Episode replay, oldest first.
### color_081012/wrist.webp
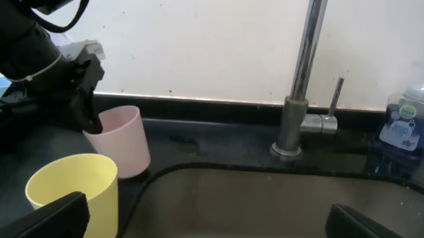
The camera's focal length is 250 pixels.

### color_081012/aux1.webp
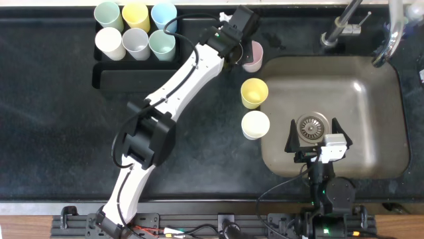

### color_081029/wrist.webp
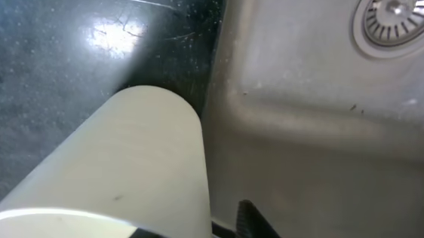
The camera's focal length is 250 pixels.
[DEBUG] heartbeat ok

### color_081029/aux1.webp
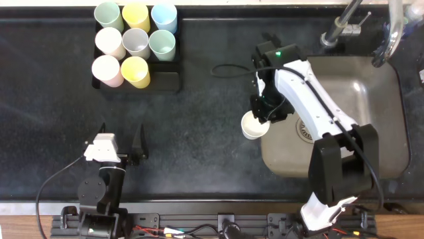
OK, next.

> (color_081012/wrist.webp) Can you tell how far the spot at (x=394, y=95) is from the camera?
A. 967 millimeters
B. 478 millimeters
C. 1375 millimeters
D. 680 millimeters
B.
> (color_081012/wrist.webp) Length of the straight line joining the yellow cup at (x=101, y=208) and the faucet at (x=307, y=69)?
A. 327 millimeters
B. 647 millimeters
A.
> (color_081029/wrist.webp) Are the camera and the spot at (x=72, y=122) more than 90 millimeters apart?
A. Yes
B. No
A.
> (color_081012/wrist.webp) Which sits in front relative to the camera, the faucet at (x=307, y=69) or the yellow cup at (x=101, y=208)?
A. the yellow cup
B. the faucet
A.
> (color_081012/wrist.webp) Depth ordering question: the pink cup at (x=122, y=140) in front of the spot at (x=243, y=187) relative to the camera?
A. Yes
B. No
A.
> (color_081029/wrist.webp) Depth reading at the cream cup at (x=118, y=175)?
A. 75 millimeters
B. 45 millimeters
A.
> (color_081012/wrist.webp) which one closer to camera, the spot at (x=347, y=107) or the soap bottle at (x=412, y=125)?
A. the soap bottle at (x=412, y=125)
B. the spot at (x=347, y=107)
A.
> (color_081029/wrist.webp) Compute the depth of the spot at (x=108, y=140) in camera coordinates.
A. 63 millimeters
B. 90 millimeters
B.
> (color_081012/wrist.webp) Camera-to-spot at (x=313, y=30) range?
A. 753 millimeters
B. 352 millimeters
B.
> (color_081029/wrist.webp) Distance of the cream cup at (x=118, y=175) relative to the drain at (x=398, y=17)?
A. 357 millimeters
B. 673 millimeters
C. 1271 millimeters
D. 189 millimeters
A.
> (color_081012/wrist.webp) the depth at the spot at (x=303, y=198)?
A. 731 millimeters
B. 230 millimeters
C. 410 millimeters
C.
